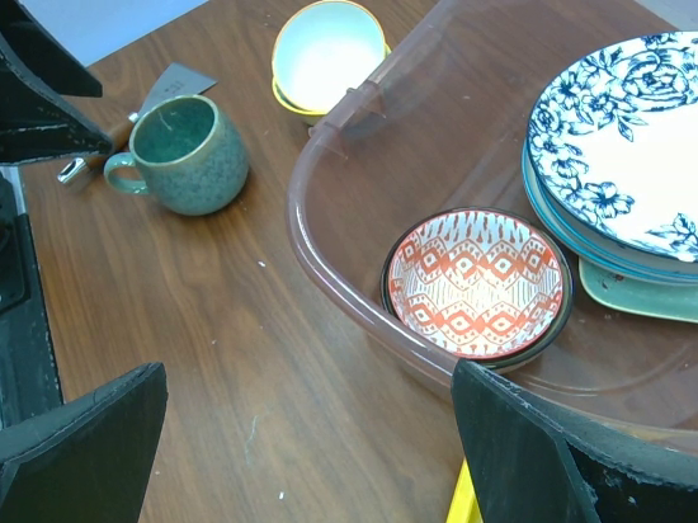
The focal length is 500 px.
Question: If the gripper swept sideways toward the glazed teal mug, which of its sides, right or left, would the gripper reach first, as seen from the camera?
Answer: Right

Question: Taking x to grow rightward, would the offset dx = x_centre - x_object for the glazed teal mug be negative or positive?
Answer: Positive

